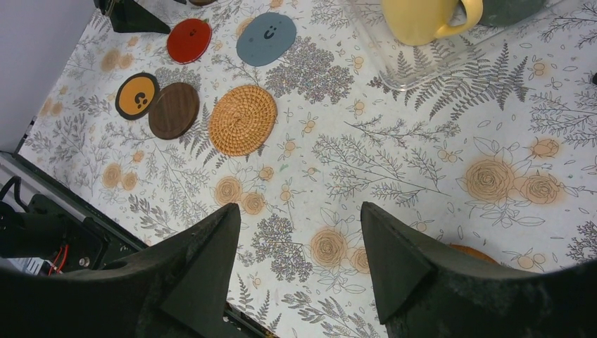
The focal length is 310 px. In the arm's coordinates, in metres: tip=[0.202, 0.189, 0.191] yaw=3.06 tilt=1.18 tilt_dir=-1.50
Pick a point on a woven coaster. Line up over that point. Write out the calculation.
Woven coaster: pixel (245, 110)
Where the gripper would land: (365, 234)
Offset right in the image ≈ -0.144 m
Offset up in the image ≈ 0.164 m
Image right, in the arm's axes = (cos(yaw), sin(yaw)) = (cos(3.06), sin(3.06)) = (-0.997, 0.082)
Image up, in the arm's axes = (-sin(yaw), cos(yaw)) = (-0.082, -0.997)
Move = offset right · image right + offset up · image up = -0.144 · (-0.997, 0.082) + 0.164 · (-0.082, -0.997) = (0.130, -0.175) m
Goal = tip + move = (0.202, 0.189) + (0.130, -0.175) = (0.332, 0.014) m
Length of the move = √(0.130² + (-0.175)²) = 0.218 m
Lined up already (within 0.02 m)? 0.218 ≥ 0.02, so no
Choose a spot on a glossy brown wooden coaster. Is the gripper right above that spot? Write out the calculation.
Glossy brown wooden coaster: pixel (174, 107)
Where the gripper would land: (365, 234)
Offset right in the image ≈ -0.263 m
Offset up in the image ≈ 0.190 m
Image right, in the arm's axes = (cos(yaw), sin(yaw)) = (cos(3.06), sin(3.06)) = (-0.997, 0.082)
Image up, in the arm's axes = (-sin(yaw), cos(yaw)) = (-0.082, -0.997)
Move = offset right · image right + offset up · image up = -0.263 · (-0.997, 0.082) + 0.190 · (-0.082, -0.997) = (0.247, -0.211) m
Goal = tip + move = (0.202, 0.189) + (0.247, -0.211) = (0.449, -0.022) m
Length of the move = √(0.247² + (-0.211)²) = 0.325 m
Lined up (within 0.02 m)? 0.325 ≥ 0.02, so no
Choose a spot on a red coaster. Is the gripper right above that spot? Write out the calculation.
Red coaster: pixel (189, 38)
Where the gripper would land: (365, 234)
Offset right in the image ≈ -0.252 m
Offset up in the image ≈ 0.309 m
Image right, in the arm's axes = (cos(yaw), sin(yaw)) = (cos(3.06), sin(3.06)) = (-0.997, 0.082)
Image up, in the arm's axes = (-sin(yaw), cos(yaw)) = (-0.082, -0.997)
Move = offset right · image right + offset up · image up = -0.252 · (-0.997, 0.082) + 0.309 · (-0.082, -0.997) = (0.226, -0.329) m
Goal = tip + move = (0.202, 0.189) + (0.226, -0.329) = (0.428, -0.140) m
Length of the move = √(0.226² + (-0.329)²) = 0.399 m
Lined up (within 0.02 m)? 0.399 ≥ 0.02, so no
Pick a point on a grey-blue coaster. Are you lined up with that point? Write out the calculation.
Grey-blue coaster: pixel (266, 40)
Where the gripper would land: (365, 234)
Offset right in the image ≈ -0.118 m
Offset up in the image ≈ 0.268 m
Image right, in the arm's axes = (cos(yaw), sin(yaw)) = (cos(3.06), sin(3.06)) = (-0.997, 0.082)
Image up, in the arm's axes = (-sin(yaw), cos(yaw)) = (-0.082, -0.997)
Move = offset right · image right + offset up · image up = -0.118 · (-0.997, 0.082) + 0.268 · (-0.082, -0.997) = (0.096, -0.277) m
Goal = tip + move = (0.202, 0.189) + (0.096, -0.277) = (0.298, -0.088) m
Length of the move = √(0.096² + (-0.277)²) = 0.293 m
Lined up (within 0.02 m)? 0.293 ≥ 0.02, so no
